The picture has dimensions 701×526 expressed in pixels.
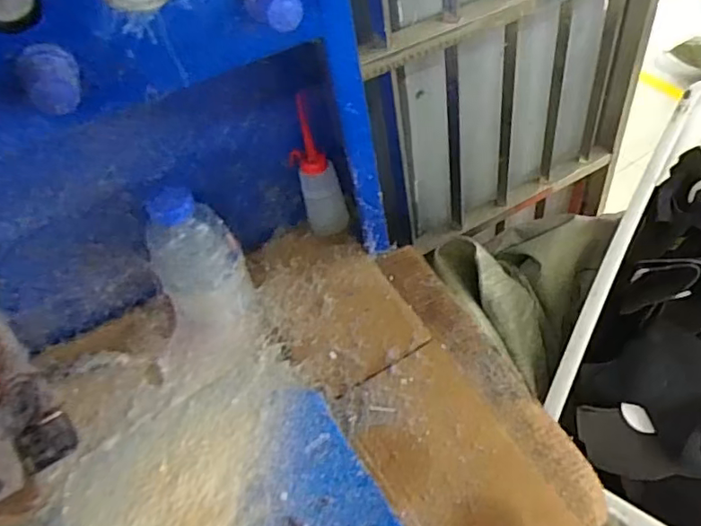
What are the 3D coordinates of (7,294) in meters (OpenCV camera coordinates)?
(-0.356, 0.030, 0.615)

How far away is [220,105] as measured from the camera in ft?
1.880

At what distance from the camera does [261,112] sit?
60.6 centimetres

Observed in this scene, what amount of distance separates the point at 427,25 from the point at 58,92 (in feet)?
1.596

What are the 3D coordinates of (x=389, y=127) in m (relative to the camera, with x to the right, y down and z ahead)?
(0.056, -0.187, 0.723)

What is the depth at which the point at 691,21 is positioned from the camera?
2.001 metres

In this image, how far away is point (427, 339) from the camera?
1.967 feet

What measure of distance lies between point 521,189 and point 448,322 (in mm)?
478

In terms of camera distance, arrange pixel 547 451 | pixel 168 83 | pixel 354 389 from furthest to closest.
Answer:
pixel 354 389 → pixel 547 451 → pixel 168 83

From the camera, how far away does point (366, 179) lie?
0.597 meters

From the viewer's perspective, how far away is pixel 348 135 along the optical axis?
547 mm

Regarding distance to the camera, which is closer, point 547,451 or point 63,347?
point 547,451

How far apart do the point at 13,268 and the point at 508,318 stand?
0.557m

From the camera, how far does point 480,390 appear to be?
1.811 ft

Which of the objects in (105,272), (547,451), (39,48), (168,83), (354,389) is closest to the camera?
(39,48)

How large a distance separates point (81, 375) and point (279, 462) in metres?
0.259

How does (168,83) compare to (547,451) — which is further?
(547,451)

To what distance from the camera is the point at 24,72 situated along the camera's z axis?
1.201 ft

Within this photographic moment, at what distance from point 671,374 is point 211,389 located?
526mm

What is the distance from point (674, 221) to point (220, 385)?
2.010 feet

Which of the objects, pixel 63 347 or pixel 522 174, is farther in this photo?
pixel 522 174

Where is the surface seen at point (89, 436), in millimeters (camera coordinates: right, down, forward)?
(-261, 173, 595)

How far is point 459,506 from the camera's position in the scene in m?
0.489
